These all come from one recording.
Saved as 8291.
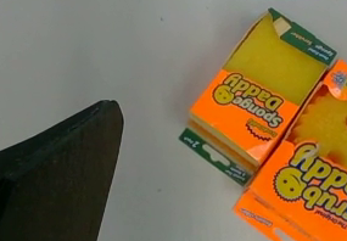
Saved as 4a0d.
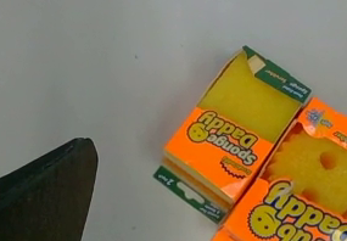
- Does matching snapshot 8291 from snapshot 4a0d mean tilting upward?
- No.
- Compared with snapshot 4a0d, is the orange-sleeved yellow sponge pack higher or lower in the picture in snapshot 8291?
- Higher.
